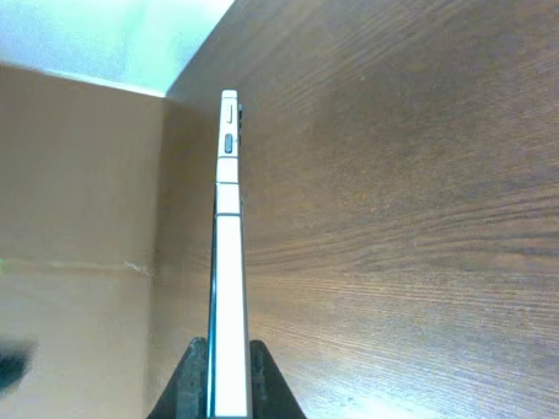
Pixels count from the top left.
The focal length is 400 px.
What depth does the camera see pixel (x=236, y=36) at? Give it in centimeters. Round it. about 60 centimeters
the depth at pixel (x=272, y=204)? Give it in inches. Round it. about 18 inches
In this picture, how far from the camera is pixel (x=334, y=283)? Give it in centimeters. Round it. about 35 centimeters
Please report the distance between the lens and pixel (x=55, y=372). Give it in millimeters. about 746 millimeters
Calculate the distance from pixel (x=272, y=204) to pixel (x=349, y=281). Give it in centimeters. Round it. about 15 centimeters
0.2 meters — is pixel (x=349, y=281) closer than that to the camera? nope
